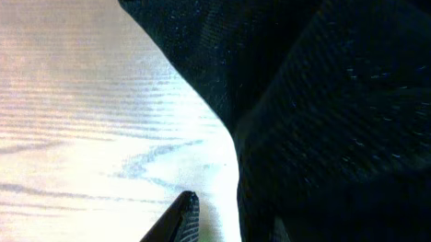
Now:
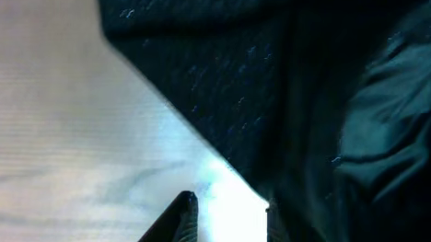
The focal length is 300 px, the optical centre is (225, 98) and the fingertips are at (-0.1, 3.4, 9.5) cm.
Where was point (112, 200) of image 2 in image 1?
[128, 177]
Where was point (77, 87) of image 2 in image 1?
[91, 57]
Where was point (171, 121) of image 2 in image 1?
[189, 97]
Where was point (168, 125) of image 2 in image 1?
[185, 102]
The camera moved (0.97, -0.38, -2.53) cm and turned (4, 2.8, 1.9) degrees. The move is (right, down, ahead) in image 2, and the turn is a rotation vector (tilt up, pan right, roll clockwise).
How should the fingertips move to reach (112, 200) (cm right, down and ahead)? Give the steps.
In image 1: (128, 177)
Lens distortion: small
With the camera's turn undone = (128, 177) rotated by (-4, -2.8, -1.9) degrees = (112, 205)
Disparity in y = 205 - 200 = 5 px, too small to triangulate
Estimated depth ~ 32.3 cm
Right of the camera = (x - centre x) * depth / focal length = (112 - 225) * 32.3 / 300 = -12.2 cm
Down from the camera = (y - centre y) * depth / focal length = (200 - 98) * 32.3 / 300 = 11.0 cm
From the fingertips = (right, down, depth) - fingertips = (-12.2, 11.0, 32.3) - (-0.1, 3.4, 9.5) = (-12.1, 7.6, 22.8) cm
Between the fingers? no
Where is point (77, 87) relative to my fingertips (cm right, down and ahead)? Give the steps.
In image 1: (91, 57)
Lens distortion: small
With the camera's turn undone = (91, 57) rotated by (-4, -2.8, -1.9) degrees = (73, 82)
Disparity in y = 82 - 87 = -5 px, too small to triangulate
Estimated depth ~ 28.5 cm
Right of the camera = (x - centre x) * depth / focal length = (77 - 225) * 28.5 / 300 = -14.1 cm
Down from the camera = (y - centre y) * depth / focal length = (87 - 98) * 28.5 / 300 = -1.0 cm
From the fingertips = (right, down, depth) - fingertips = (-14.1, -1.0, 28.5) - (-0.1, 3.4, 9.5) = (-14.0, -4.4, 19.0) cm
Between the fingers? no
